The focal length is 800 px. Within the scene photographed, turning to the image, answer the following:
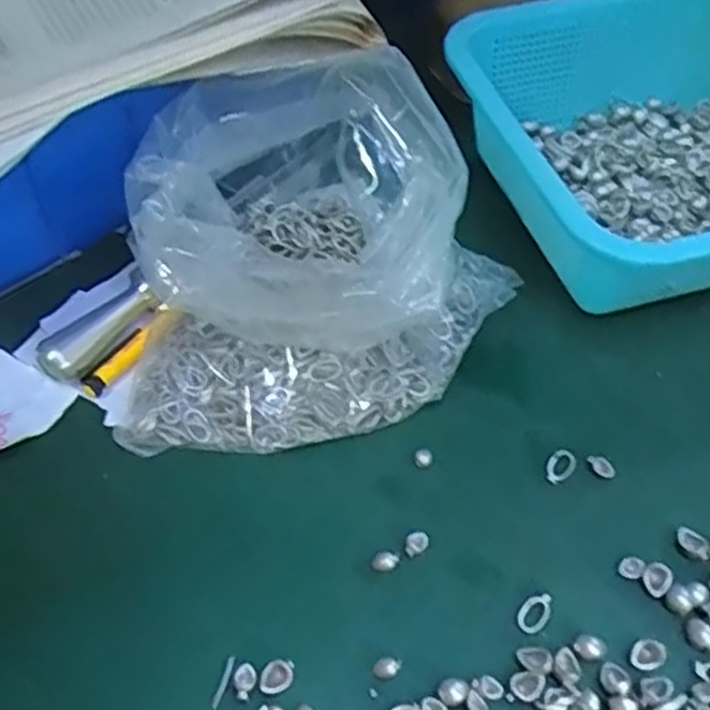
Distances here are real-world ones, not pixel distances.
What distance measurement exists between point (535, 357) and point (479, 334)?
0.029 meters

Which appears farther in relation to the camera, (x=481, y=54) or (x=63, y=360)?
(x=481, y=54)

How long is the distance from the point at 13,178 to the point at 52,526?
149 mm

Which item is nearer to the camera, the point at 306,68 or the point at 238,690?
the point at 238,690

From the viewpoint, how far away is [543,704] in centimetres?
28.6

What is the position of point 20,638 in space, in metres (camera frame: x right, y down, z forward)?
(-0.131, 0.111, 0.308)

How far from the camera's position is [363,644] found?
11.84 inches

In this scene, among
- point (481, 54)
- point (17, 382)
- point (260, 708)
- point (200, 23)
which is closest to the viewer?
point (260, 708)

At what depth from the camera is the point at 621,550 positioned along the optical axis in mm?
330

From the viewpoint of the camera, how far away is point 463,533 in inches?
12.96

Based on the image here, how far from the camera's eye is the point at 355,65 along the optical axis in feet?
1.127

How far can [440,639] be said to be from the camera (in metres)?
0.301

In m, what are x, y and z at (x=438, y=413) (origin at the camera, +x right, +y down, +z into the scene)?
(0.037, 0.026, 0.359)

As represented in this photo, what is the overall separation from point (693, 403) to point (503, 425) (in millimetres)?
94

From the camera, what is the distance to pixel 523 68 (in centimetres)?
44.2

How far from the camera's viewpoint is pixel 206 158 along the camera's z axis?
38.6cm

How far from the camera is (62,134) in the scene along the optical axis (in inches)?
13.47

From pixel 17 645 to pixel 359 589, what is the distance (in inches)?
5.30

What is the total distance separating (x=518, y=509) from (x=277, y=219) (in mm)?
170

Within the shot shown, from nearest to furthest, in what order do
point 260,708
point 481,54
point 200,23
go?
point 260,708
point 200,23
point 481,54

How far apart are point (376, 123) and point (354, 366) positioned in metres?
0.104

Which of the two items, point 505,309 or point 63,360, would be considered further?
point 505,309

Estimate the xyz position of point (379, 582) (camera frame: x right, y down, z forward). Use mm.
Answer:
(10, 91, 317)
